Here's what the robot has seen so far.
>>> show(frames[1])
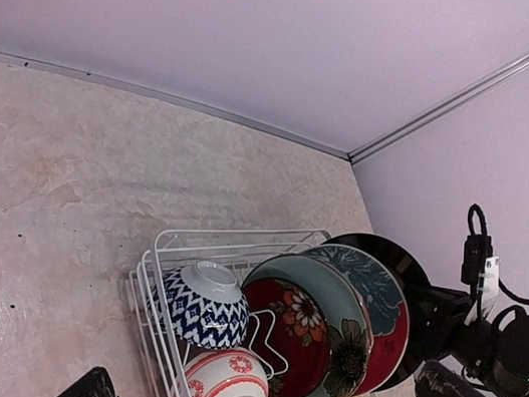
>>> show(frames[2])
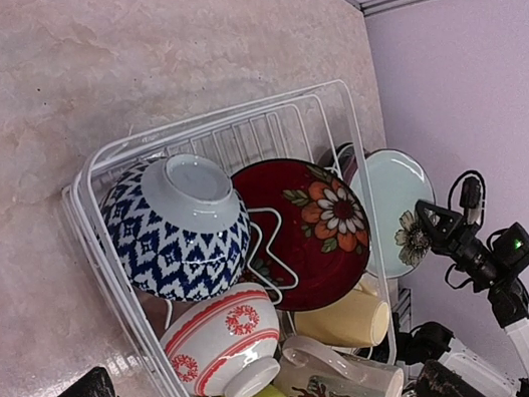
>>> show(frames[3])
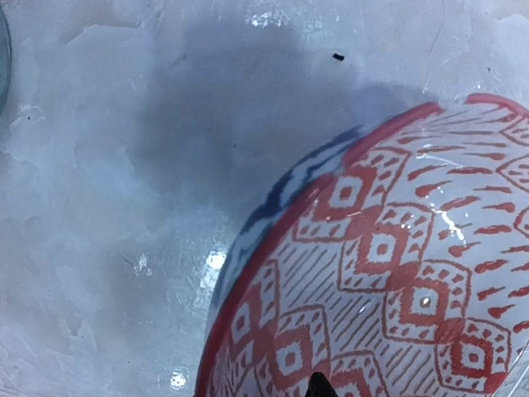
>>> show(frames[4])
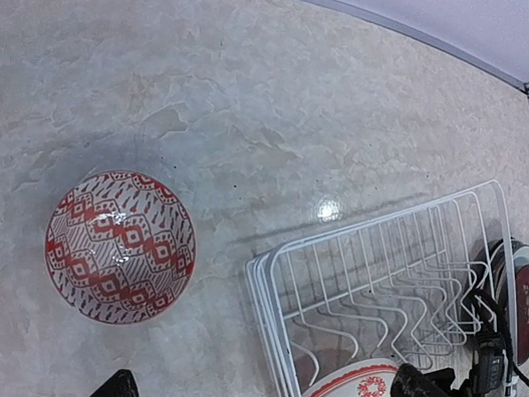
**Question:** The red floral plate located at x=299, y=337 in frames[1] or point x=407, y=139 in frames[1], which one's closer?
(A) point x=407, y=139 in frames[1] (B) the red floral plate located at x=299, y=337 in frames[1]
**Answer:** (B)

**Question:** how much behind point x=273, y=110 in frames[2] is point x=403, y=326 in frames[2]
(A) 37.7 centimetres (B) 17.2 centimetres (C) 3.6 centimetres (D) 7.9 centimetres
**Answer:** (A)

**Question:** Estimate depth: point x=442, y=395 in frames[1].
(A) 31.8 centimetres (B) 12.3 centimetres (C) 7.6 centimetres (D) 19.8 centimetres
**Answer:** (C)

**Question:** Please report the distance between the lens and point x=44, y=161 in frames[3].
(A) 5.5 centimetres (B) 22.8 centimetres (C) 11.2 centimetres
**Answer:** (C)

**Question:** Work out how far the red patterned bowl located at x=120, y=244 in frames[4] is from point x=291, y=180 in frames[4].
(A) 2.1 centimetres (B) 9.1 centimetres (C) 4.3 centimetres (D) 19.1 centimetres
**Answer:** (D)

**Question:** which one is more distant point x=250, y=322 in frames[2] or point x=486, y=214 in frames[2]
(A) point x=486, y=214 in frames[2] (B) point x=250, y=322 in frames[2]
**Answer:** (A)

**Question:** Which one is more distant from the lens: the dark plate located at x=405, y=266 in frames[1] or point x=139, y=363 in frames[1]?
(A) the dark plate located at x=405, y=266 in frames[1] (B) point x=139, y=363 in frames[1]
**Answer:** (A)

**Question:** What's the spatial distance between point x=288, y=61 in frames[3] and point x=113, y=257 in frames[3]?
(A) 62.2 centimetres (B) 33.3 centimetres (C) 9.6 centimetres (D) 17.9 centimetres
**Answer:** (C)

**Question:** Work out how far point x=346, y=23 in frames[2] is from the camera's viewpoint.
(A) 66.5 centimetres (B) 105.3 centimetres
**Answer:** (A)

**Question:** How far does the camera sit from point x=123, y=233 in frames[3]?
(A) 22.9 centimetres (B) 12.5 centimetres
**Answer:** (B)

